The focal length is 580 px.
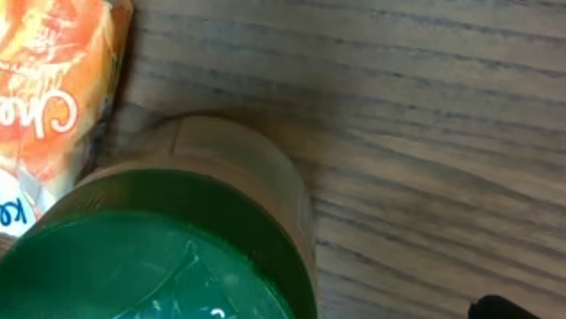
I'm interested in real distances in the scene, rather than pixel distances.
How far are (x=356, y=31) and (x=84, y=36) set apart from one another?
0.256 ft

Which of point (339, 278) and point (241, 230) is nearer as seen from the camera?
point (241, 230)

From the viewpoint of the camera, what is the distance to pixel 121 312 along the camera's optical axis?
103mm

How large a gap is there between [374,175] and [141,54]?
8.1 cm

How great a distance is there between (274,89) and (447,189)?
0.060m

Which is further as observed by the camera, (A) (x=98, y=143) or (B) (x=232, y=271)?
(A) (x=98, y=143)

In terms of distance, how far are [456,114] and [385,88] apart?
0.072 feet

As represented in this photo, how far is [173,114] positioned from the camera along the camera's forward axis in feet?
0.586

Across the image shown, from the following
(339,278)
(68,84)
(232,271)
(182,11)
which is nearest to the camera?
(232,271)

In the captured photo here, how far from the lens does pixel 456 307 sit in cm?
19.2

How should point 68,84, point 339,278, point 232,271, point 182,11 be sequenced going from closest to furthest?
point 232,271, point 68,84, point 182,11, point 339,278

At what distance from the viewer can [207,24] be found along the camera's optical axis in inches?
6.73

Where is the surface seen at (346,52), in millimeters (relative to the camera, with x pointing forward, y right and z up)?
(172, 18, 32)

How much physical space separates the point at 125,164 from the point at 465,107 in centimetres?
10.2

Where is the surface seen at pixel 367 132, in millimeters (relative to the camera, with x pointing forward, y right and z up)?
(178, 25, 8)

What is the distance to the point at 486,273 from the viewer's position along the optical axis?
18.9cm

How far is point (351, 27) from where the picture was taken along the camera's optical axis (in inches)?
6.70

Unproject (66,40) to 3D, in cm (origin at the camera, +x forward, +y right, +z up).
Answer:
(14.6, -5.7, 3.2)

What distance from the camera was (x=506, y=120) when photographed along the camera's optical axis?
17.6 centimetres

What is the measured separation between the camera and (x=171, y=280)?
10.1 centimetres

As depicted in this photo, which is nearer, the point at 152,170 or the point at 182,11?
the point at 152,170

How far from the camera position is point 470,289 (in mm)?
190

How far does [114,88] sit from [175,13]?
1.16 inches
